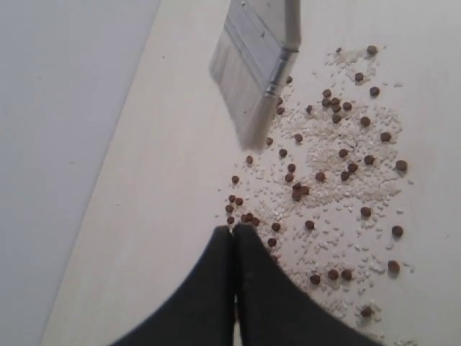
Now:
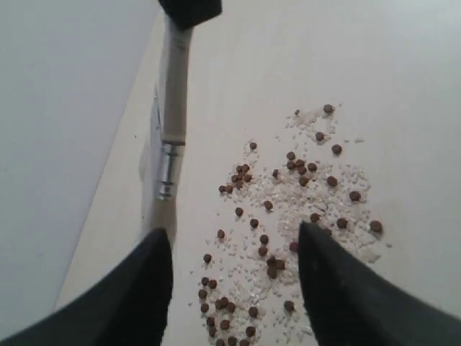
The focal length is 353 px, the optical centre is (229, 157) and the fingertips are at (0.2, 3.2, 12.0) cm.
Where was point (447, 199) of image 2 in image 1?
out of view
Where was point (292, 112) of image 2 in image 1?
[333, 49]
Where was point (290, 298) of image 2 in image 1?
[311, 218]
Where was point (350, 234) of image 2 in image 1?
[375, 170]
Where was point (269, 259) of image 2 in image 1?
[294, 185]
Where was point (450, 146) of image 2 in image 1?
out of view
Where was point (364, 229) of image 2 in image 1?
[390, 167]
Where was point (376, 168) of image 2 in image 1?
[410, 113]
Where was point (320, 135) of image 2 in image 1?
[360, 75]
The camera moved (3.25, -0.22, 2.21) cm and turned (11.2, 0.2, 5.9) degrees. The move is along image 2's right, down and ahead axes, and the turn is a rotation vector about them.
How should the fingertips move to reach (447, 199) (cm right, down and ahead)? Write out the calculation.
In image 1: out of view, so can't triangulate
Depth by eye ≈ 23.0 cm
Right of the camera ≈ 14.0 cm
Down from the camera ≈ 2.7 cm
From the fingertips = (right, down, depth) − fingertips = (14.0, 2.7, 23.0) − (0.2, 3.2, 12.0) = (13.8, -0.5, 11.0) cm
Would closing now pinch that exact spot? no
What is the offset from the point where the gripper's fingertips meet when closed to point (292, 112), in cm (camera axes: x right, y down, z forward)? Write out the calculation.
In image 1: (333, 49)
Lens distortion: small
With the camera's turn undone = (333, 49) rotated by (-11.2, -0.2, -5.9) degrees = (320, 112)
Parallax in x = 320 − 292 = 28 px
Pixels from centre = 320 − 229 = 91 px
Depth = (focal length × move right − pixels from centre × move ahead) ÷ parallax = (353 × 3.25 − 91 × 2.21) ÷ 28 = (1147.25 − 201.11) ÷ 28 = 946.14 ÷ 28 = 33.8 cm
Right of the camera = (x − centre x) × depth ÷ focal length = (292 − 229) × 33.8 ÷ 353 = 6.0 cm
Down from the camera = (y − centre y) × depth ÷ focal length = (112 − 157) × 33.8 ÷ 353 = -4.3 cm
From the fingertips = (right, down, depth) − fingertips = (6.0, -4.3, 33.8) − (0.2, 3.2, 12.0) = (5.8, -7.5, 21.8) cm
Would closing now pinch that exact spot? no
